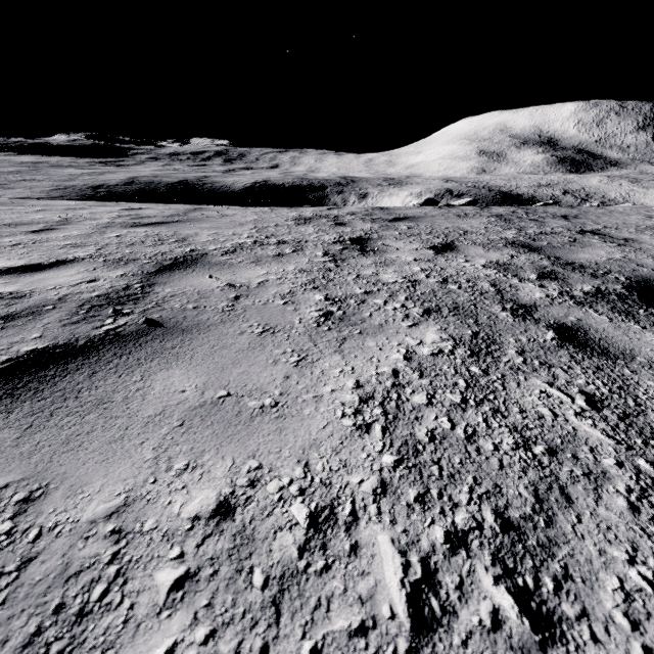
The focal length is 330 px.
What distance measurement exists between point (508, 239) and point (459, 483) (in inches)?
177

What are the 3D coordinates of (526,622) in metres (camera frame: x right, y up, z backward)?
(0.42, -0.63, -0.69)

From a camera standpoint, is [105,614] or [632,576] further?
[632,576]

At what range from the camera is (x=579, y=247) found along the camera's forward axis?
13.8 feet

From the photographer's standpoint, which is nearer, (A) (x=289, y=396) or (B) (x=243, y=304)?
(A) (x=289, y=396)

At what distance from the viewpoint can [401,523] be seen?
2.88ft

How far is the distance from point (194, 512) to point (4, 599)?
15.4 inches

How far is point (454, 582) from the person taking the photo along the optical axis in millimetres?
757

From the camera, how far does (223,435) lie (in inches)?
44.9

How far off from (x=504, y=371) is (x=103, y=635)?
1.63m

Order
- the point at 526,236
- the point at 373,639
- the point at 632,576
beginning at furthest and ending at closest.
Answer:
the point at 526,236 > the point at 632,576 > the point at 373,639

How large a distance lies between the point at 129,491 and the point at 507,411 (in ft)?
4.40

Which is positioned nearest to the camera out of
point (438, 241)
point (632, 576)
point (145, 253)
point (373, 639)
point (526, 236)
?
point (373, 639)

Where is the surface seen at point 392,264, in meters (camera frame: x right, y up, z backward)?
(0.65, 0.62, -3.23)

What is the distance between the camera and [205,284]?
2.54m

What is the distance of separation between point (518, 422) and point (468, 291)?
1.50m

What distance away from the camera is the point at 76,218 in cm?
520

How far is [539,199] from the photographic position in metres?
79.7

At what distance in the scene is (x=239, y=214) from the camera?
20.2 ft

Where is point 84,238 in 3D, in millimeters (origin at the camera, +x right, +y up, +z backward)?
(-2889, 1052, -3893)

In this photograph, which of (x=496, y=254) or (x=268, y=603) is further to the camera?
(x=496, y=254)

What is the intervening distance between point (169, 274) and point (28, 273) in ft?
3.67

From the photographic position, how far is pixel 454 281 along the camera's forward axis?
278 cm
